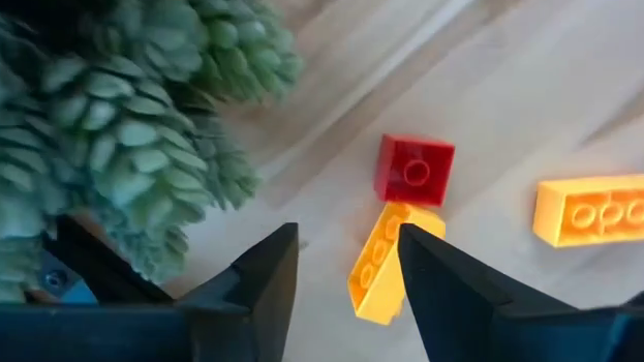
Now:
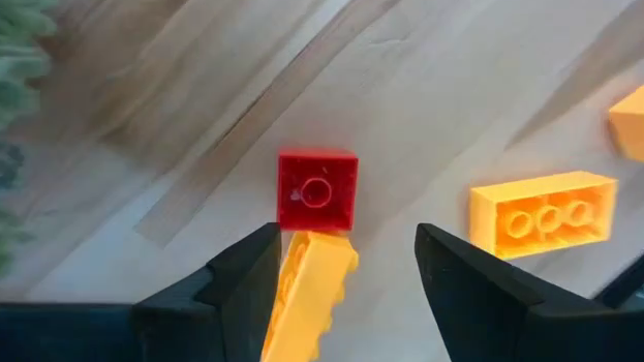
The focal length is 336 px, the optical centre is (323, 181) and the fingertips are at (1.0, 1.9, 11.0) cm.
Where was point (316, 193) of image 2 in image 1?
[414, 174]
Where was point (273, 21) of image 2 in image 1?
[390, 29]
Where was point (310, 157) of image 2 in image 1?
[416, 143]
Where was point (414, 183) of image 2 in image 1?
[493, 172]
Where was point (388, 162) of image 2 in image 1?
[475, 152]
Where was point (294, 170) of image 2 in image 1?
[401, 152]
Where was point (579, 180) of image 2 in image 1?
[641, 182]
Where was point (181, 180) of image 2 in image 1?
[299, 156]
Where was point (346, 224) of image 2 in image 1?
[438, 201]
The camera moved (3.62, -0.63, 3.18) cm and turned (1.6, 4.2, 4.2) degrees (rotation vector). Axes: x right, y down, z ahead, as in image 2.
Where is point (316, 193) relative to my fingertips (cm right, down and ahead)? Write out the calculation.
Same point in image 1: (414, 174)
Lens distortion: small
With the camera's turn undone = (414, 174) rotated by (-1.6, -4.2, -4.2) degrees = (388, 178)
Shift in x = 388 − 316 = 72 px
Pixels from centre = 388 − 323 = 65 px
Depth = (focal length × move right − pixels from centre × move ahead) / shift = (336 × 3.62 − 65 × 3.18) / 72 = (1216.32 − 206.7) / 72 = 1009.62 / 72 = 14.0 cm
Right of the camera = (x − centre x) × depth / focal length = (316 − 323) × 14.0 / 336 = -0.3 cm
Down from the camera = (y − centre y) × depth / focal length = (193 − 181) × 14.0 / 336 = 0.5 cm
Offset = (right, down, depth) − fingertips = (-0.3, 0.5, 14.0) − (1.0, 1.9, 11.0) = (-1.3, -1.4, 3.0) cm
Would the fingertips close on that exact spot? no
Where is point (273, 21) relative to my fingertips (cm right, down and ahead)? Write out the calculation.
Same point in image 1: (390, 29)
Lens distortion: small
With the camera's turn undone = (390, 29) rotated by (-1.6, -4.2, -4.2) degrees = (353, 38)
Shift in x = 353 − 273 = 80 px
Pixels from centre = 353 − 323 = 30 px
Depth = (focal length × move right − pixels from centre × move ahead) / shift = (336 × 3.62 − 30 × 3.18) / 80 = (1216.32 − 95.4) / 80 = 1120.92 / 80 = 14.0 cm
Right of the camera = (x − centre x) × depth / focal length = (273 − 323) × 14.0 / 336 = -2.1 cm
Down from the camera = (y − centre y) × depth / focal length = (21 − 181) × 14.0 / 336 = -6.7 cm
Offset = (right, down, depth) − fingertips = (-2.1, -6.7, 14.0) − (1.0, 1.9, 11.0) = (-3.1, -8.6, 3.0) cm
Would the fingertips close on that exact spot? no
